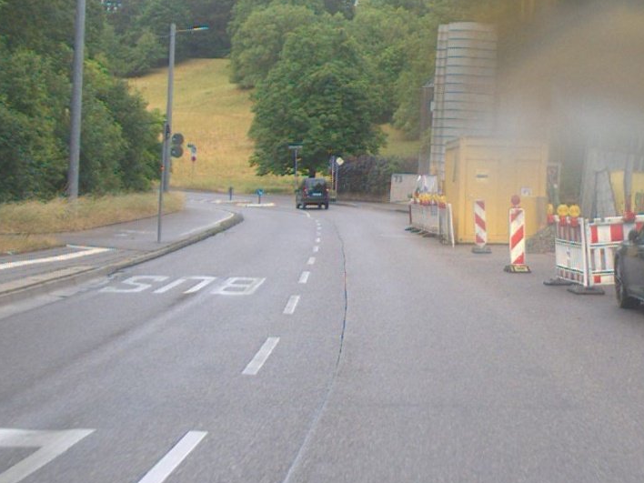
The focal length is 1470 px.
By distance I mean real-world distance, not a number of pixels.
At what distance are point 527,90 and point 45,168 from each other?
53.5 feet

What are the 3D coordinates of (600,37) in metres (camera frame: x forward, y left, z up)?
(54.16, -10.41, 7.27)

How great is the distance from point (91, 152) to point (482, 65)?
13771 mm

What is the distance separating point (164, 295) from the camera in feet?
66.8

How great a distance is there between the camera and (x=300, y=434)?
9245 millimetres

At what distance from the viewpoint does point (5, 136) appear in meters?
40.0

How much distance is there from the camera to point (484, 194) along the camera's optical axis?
40.7m

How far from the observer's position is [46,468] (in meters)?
8.10

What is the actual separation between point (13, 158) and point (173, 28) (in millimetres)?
37010

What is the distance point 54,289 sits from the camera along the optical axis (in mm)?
20794

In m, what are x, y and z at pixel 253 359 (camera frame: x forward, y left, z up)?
(13.16, 0.60, -0.99)

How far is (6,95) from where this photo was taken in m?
41.3

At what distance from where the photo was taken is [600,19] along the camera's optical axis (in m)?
58.1

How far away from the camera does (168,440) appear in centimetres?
897

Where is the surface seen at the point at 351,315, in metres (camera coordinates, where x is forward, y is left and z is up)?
(17.85, -0.37, -0.85)
